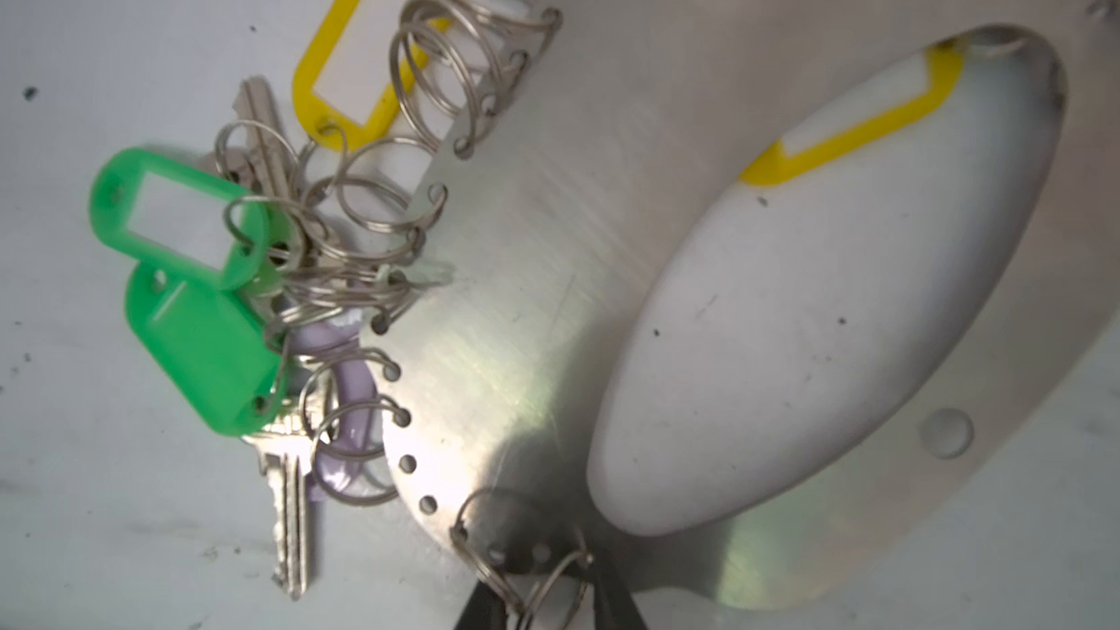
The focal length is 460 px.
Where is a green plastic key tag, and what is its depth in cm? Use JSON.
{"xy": [153, 201], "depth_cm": 10.7}
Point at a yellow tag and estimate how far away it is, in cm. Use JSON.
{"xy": [321, 116], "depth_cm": 10.2}
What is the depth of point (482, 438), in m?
0.102
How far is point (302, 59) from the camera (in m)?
0.102
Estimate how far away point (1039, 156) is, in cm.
9.1
